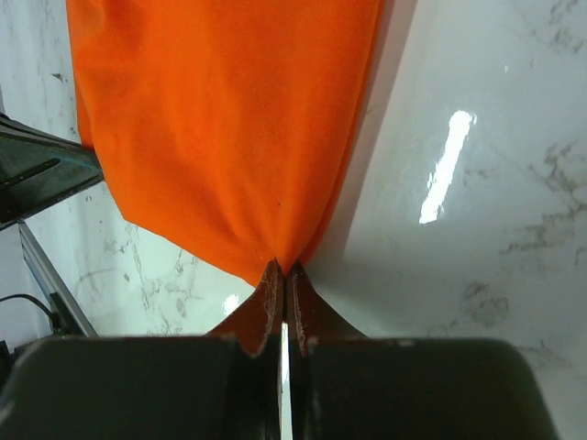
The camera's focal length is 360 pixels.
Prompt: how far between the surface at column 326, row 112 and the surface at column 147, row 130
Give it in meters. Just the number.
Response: 0.113

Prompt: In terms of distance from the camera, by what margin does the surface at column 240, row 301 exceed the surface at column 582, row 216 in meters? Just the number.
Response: 0.107

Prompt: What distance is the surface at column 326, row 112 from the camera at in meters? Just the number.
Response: 0.118

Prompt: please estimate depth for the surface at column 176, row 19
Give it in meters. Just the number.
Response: 0.160

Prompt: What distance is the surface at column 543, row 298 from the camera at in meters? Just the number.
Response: 0.091

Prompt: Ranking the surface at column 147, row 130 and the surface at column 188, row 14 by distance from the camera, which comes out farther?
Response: surface at column 147, row 130

